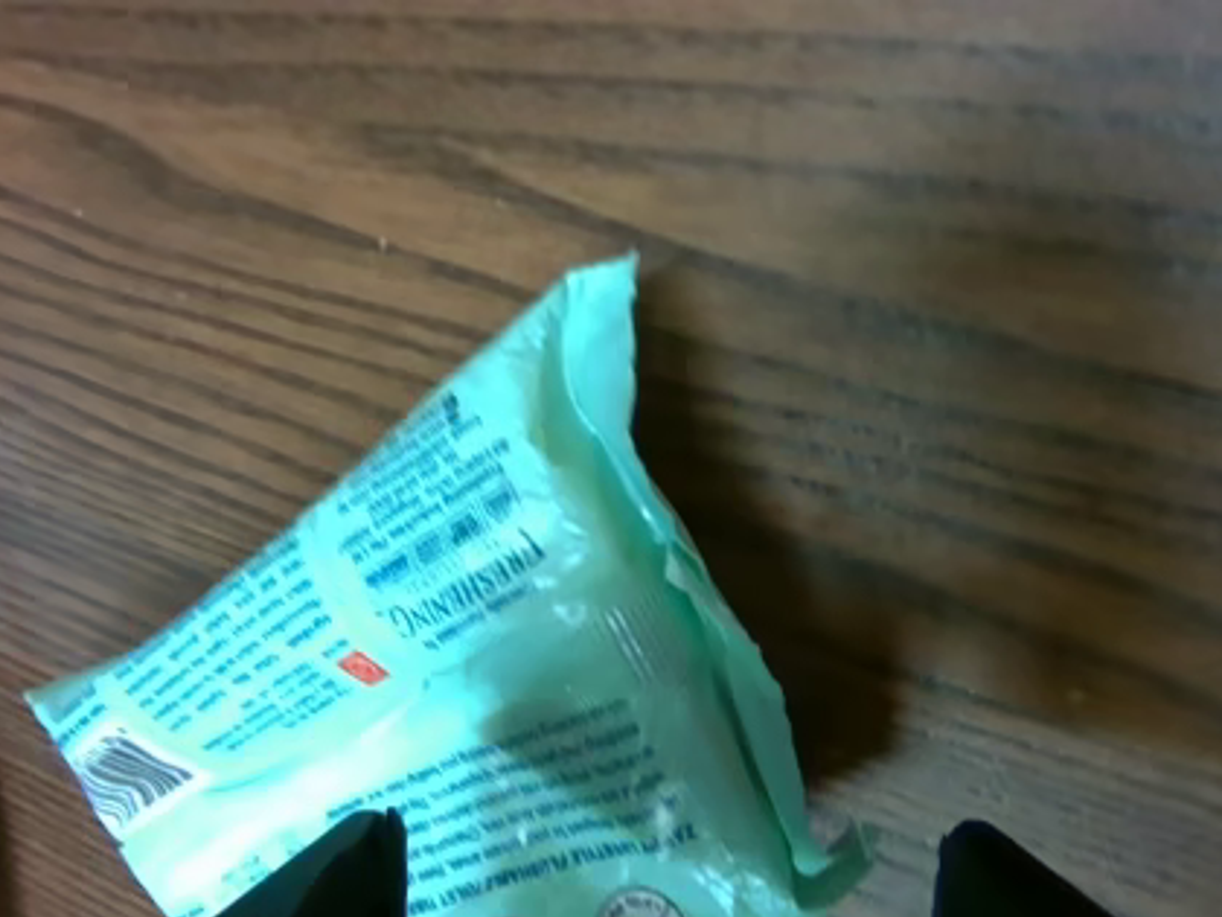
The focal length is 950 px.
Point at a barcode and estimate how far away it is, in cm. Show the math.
Pixel: (126, 775)
Opposite edges: (106, 738), (152, 806)
Apparent size = sqrt((152 - 106)^2 + (806 - 738)^2) = 82 px
Actual size ≈ 1.2 cm
Distance = focal length * actual size / apparent size = 950 * 1.2 / 82 = 13.9 cm
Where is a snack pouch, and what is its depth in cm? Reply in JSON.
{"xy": [469, 659], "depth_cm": 10.9}
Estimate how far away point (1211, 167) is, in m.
0.096
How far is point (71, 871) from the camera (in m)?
0.183
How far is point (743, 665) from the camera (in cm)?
10.0
